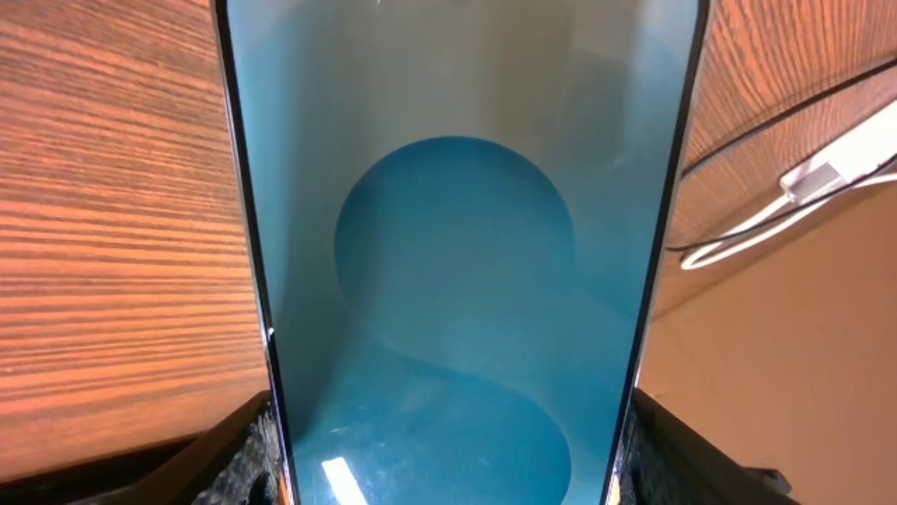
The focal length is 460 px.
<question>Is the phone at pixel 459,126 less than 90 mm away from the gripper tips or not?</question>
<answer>Yes.</answer>
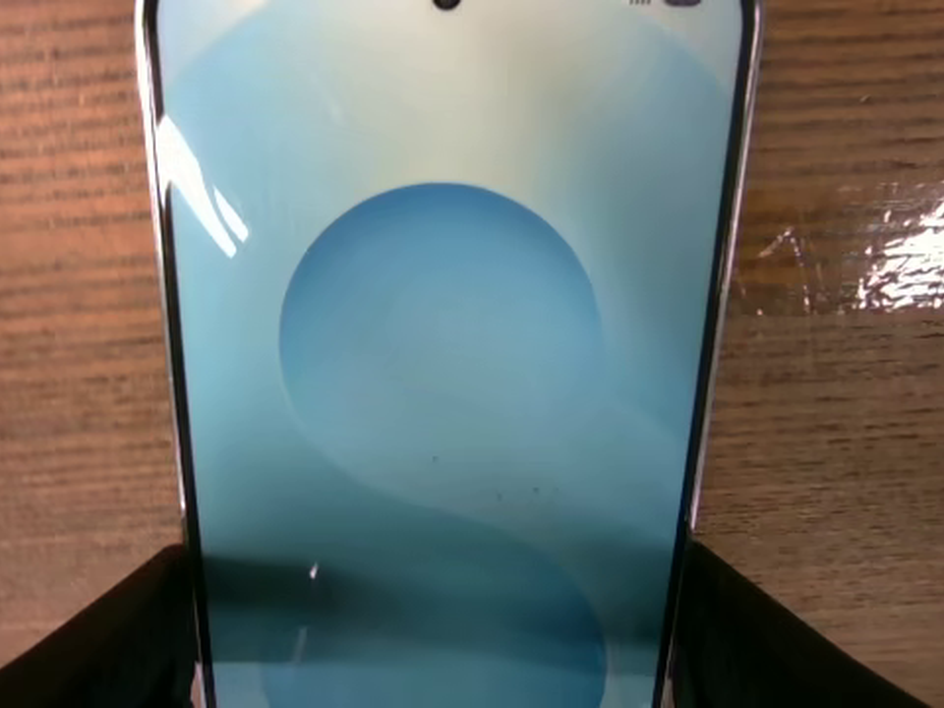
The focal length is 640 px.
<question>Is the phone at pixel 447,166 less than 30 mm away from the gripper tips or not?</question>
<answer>No.</answer>
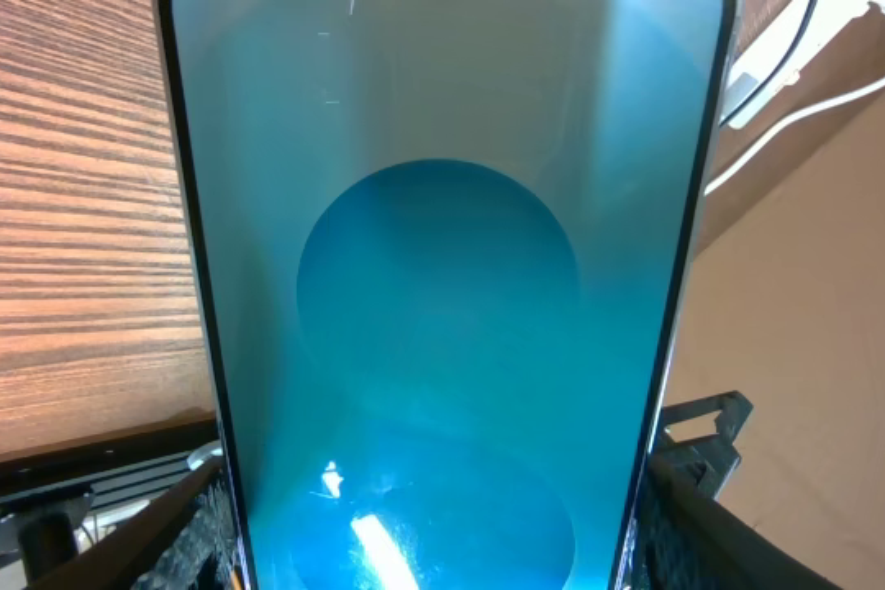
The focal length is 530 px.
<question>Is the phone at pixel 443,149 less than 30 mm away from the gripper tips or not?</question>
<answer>No.</answer>
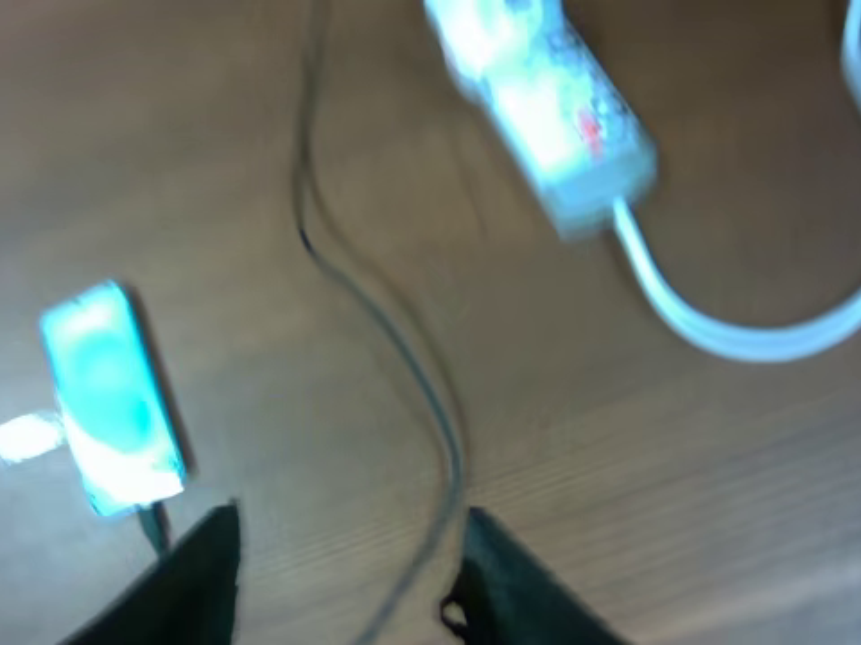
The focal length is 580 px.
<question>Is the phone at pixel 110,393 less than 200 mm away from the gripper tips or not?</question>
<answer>No.</answer>
